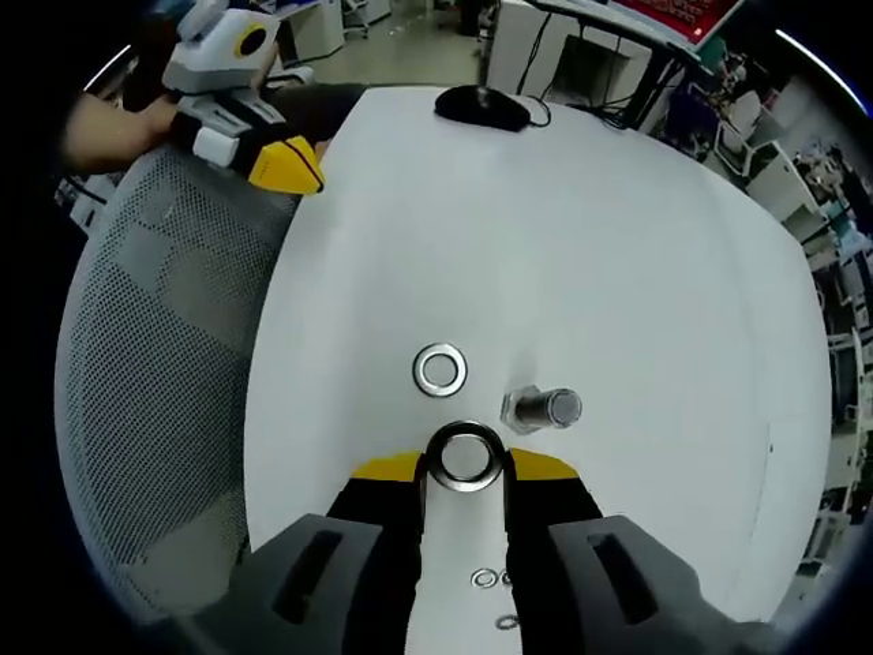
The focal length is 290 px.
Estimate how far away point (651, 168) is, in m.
0.277
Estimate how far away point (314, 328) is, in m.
0.192
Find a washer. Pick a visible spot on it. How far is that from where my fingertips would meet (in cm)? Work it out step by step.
Where the fingertips would meet: at (477, 444), depth ≈ 12.8 cm
Washer: at (438, 348), depth ≈ 19.2 cm
Forward = object depth - fingertip depth = 19.2 - 12.8 = 6.4 cm
Right of the fingertips ≈ -2.1 cm
Down from the fingertips ≈ -4.1 cm
Total distance = sqrt(forward^2 + right^2 + down^2) = sqrt(6.4^2 + (-2.1)^2 + (-4.1)^2) = 7.9 cm
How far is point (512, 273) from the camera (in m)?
0.212
